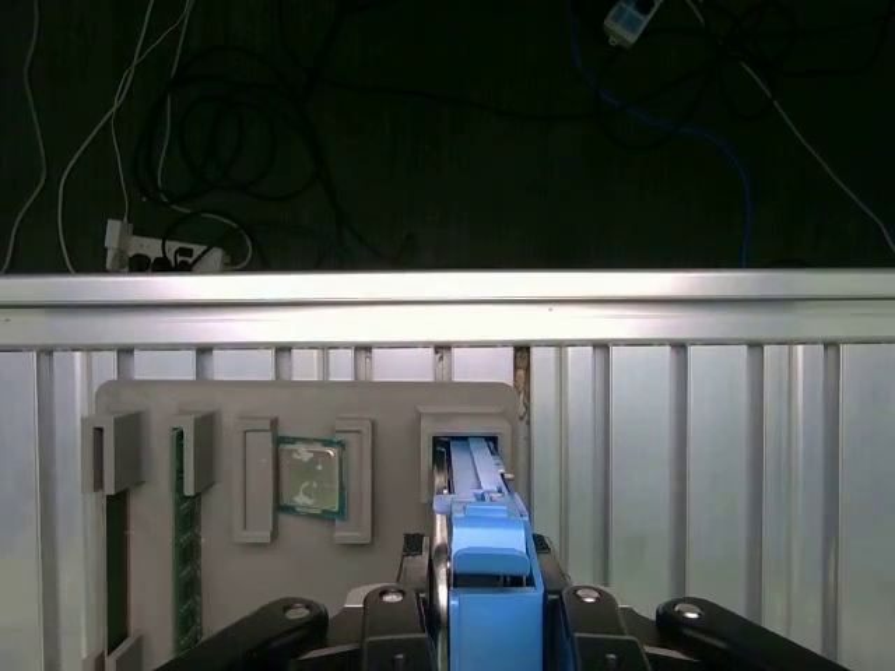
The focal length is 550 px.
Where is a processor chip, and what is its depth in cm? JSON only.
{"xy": [309, 480], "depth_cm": 26.2}
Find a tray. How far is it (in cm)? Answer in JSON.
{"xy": [379, 406], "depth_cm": 26.9}
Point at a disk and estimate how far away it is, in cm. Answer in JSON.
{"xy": [476, 469], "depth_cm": 18.1}
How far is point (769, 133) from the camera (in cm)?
111.8
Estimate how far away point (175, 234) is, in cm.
111.2
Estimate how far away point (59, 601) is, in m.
0.278
